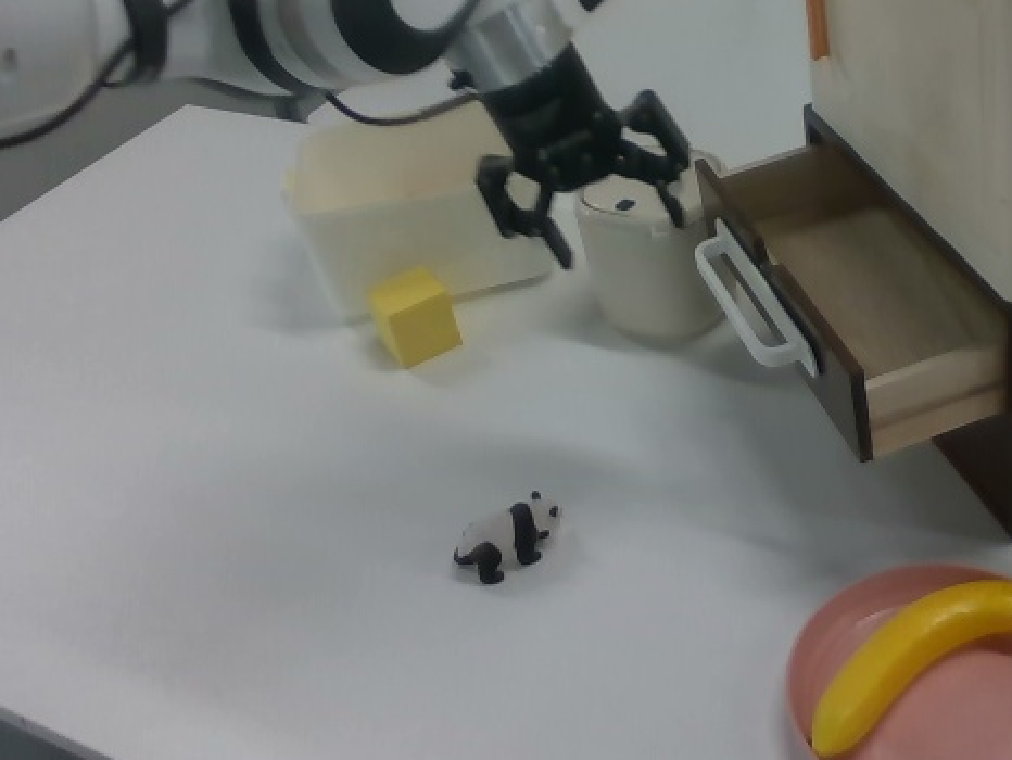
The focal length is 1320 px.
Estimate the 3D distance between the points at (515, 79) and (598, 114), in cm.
6.8
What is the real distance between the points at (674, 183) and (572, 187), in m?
0.073
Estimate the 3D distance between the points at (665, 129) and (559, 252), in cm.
13.1
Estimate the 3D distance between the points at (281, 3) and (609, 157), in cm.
25.5
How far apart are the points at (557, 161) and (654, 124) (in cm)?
7.3
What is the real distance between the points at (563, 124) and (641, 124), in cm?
6.2
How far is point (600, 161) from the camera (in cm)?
91.7
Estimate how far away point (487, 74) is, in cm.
84.7
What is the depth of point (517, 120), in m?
0.875
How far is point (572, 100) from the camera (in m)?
0.878
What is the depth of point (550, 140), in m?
0.883
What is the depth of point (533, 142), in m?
0.885
